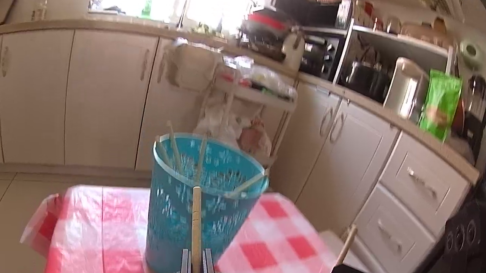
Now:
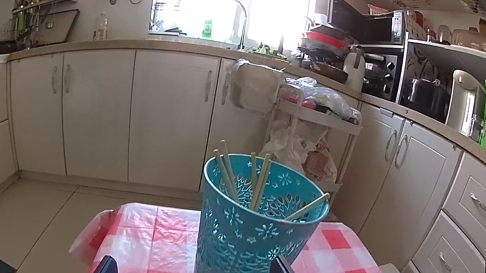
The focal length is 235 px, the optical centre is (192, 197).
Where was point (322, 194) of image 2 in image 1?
[262, 170]
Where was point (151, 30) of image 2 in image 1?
[90, 9]
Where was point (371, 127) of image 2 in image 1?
[307, 104]
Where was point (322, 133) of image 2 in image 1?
[257, 109]
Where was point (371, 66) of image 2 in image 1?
[310, 48]
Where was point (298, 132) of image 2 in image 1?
[233, 109]
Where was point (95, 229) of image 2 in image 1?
[43, 216]
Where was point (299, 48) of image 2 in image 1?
[239, 29]
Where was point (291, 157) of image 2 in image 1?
[226, 132]
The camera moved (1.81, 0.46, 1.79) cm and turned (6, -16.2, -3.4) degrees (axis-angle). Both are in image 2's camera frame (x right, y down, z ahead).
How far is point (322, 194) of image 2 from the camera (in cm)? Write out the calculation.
In image 1: (262, 170)
Lens distortion: too large to triangulate
Depth by eye ≈ 21.6 cm
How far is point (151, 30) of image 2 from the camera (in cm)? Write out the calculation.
In image 1: (90, 9)
Lens distortion: too large to triangulate
Depth by eye ≈ 122.5 cm
